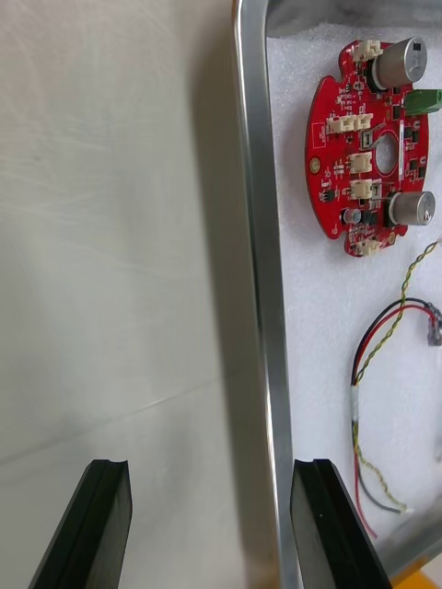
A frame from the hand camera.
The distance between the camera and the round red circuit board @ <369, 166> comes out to 17.1 centimeters.
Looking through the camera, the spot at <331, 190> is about 17.0 centimeters away.
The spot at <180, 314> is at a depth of 16.0 centimeters.
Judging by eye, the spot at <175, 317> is 16.0 centimeters from the camera.
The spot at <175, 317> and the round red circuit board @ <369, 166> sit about 11.6 centimeters from each other.
